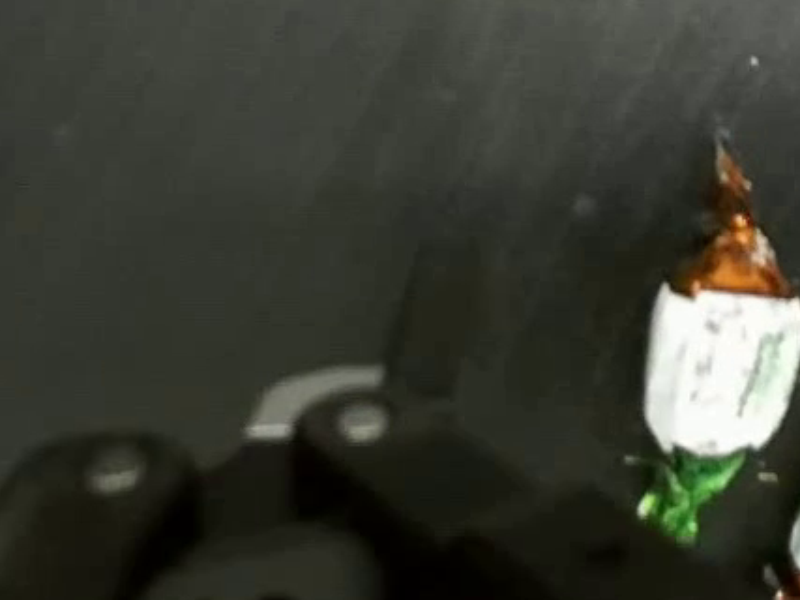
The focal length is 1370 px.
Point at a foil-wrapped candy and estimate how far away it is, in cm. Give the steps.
Location: (729, 325)
Edges: (702, 507), (749, 180)
Size in the image = √((749 - 702)² + (507 - 180)²) = 330 px
Real size ≈ 4.5 cm
Distance = focal length × real size / size in the image = 1370 × 4.5 / 330 = 18.7 cm
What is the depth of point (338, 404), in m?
0.116
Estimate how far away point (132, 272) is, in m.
0.194
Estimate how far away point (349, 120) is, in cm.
19.1
